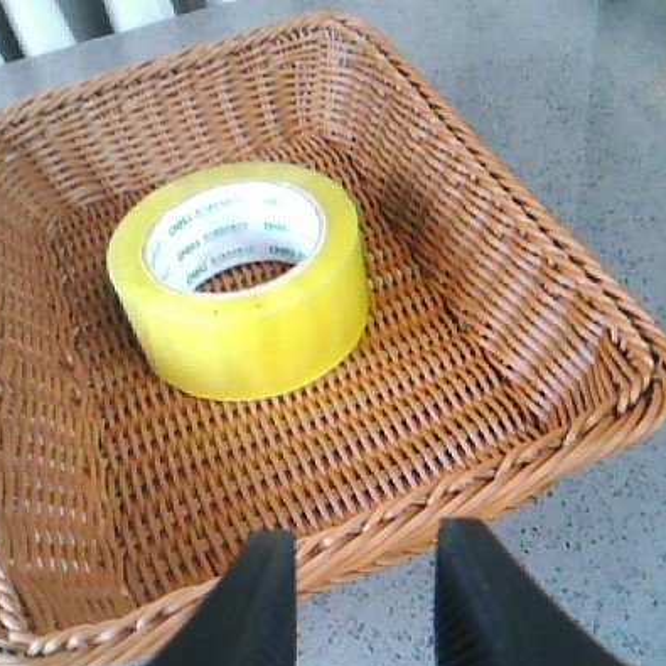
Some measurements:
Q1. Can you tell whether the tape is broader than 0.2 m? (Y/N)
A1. N

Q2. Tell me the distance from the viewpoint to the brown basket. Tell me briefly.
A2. Estimated at 0.332 m.

